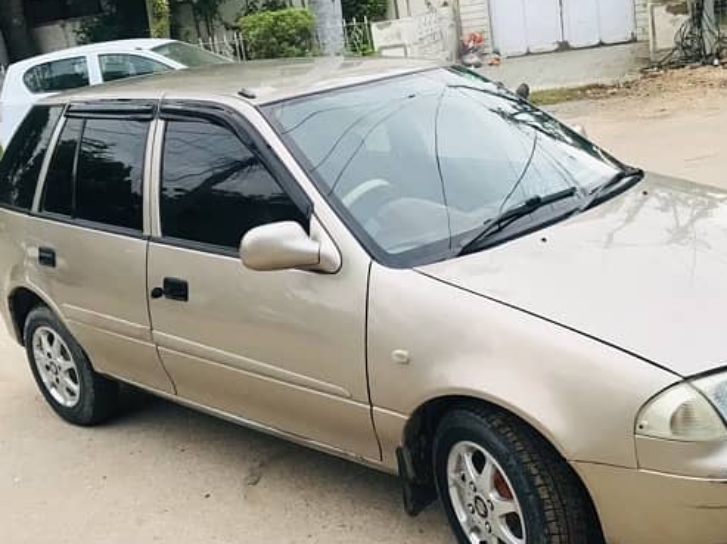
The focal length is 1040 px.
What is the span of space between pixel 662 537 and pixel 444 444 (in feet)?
2.69

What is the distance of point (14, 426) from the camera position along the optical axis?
19.1ft

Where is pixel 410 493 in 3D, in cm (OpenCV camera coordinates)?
(17, 80, 375)

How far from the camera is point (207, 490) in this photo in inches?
184

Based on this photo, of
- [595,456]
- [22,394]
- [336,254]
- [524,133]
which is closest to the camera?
[595,456]

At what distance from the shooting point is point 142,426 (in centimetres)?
553

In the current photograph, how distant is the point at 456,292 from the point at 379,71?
1540 millimetres

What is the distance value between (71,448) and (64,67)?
940cm

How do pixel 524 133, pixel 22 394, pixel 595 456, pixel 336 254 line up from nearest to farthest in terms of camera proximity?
pixel 595 456 → pixel 336 254 → pixel 524 133 → pixel 22 394

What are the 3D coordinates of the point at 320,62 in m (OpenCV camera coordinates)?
(-0.20, -0.99, 5.03)

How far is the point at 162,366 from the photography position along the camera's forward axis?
4744mm

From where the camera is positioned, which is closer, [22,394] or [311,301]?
[311,301]

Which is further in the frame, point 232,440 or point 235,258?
point 232,440

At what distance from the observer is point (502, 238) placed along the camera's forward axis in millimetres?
3768

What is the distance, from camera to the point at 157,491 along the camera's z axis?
475 cm

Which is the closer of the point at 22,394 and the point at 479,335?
the point at 479,335

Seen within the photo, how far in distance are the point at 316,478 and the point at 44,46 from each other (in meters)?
21.3

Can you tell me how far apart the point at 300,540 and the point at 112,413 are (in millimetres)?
1878

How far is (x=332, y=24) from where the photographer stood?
16.2 metres

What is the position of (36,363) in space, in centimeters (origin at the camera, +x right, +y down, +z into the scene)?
(-179, 50, 583)

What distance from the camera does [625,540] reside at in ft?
10.2

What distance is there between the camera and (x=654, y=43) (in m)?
16.4

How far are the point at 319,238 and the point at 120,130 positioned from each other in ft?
5.01
